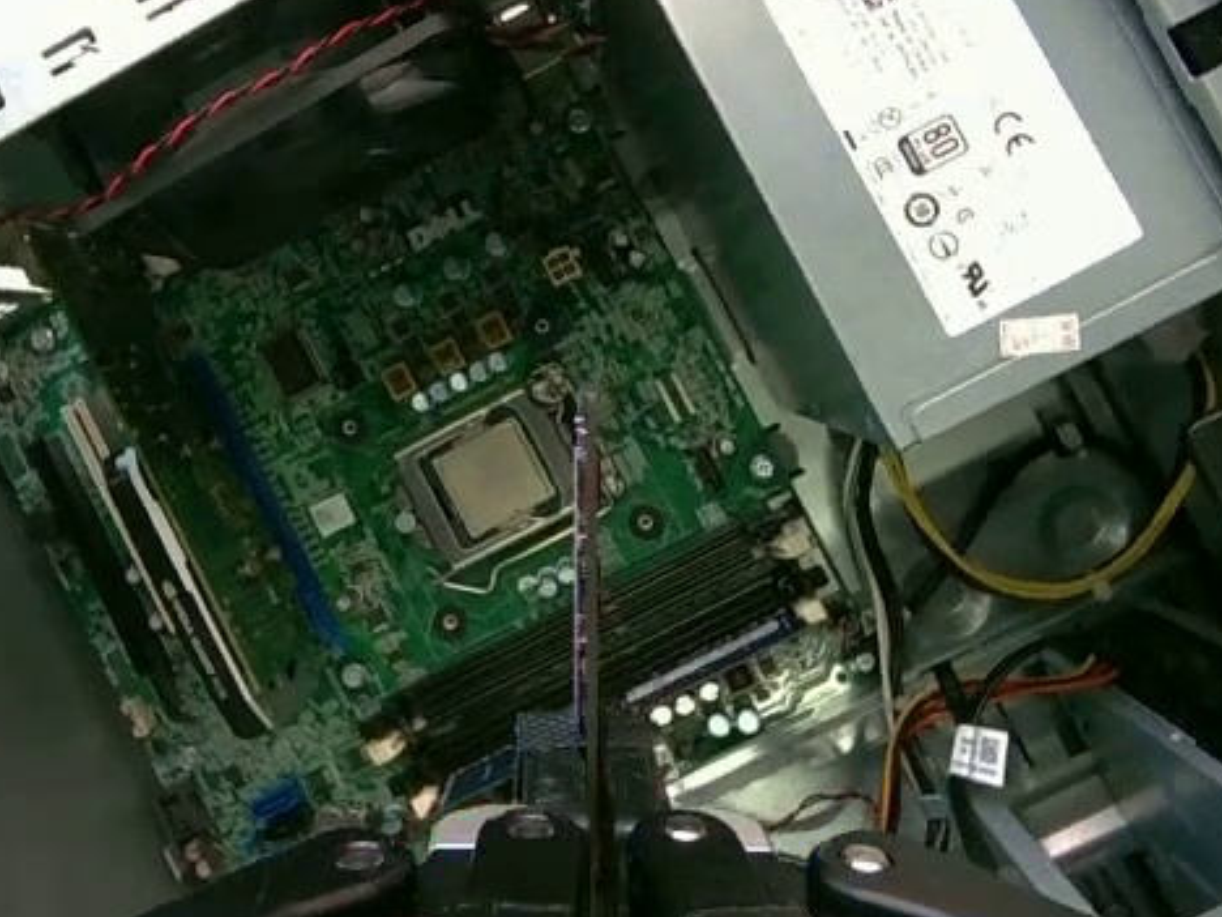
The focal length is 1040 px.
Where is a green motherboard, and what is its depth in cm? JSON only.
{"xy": [345, 406], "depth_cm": 35.7}
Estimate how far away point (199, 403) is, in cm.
34.0
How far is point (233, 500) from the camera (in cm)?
33.0
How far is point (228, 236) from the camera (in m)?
0.279
